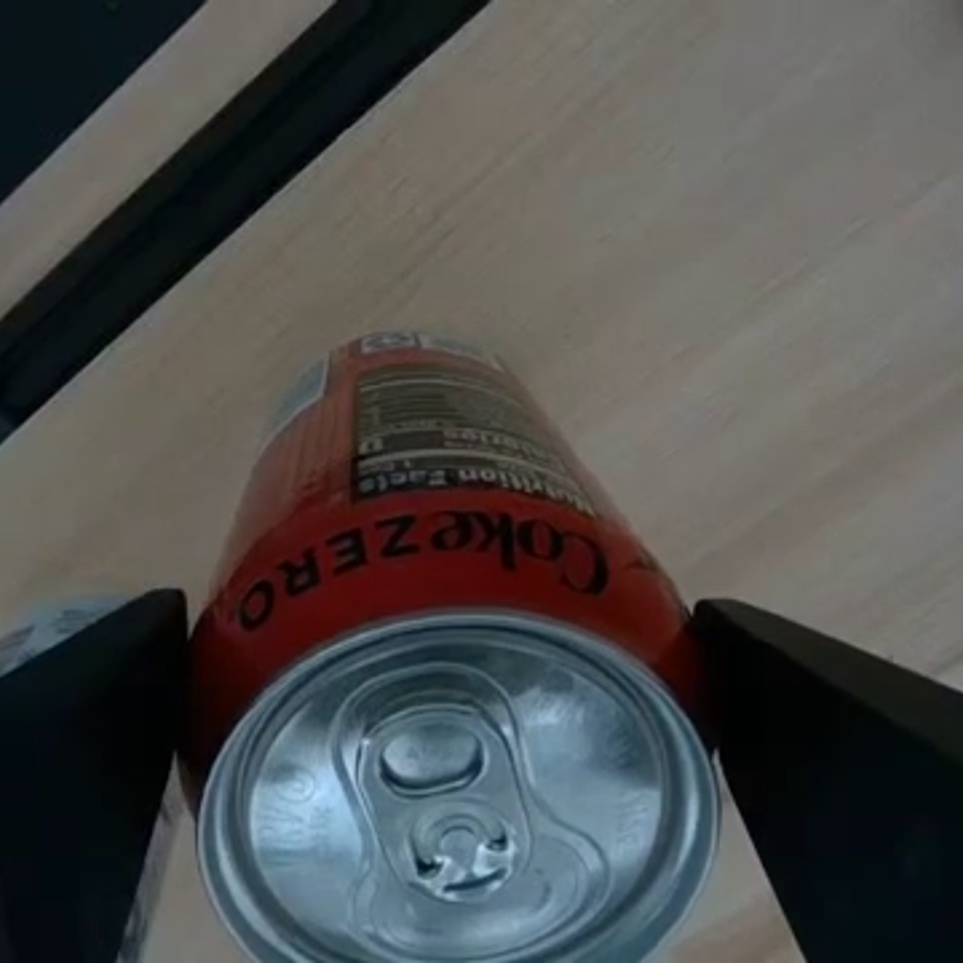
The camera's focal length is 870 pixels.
**Question:** How far apart sideways are the gripper tips and the red can at <445, 579>, and in what direction in millimetres? Just the number. Use signs: + is left.
**Answer:** 4

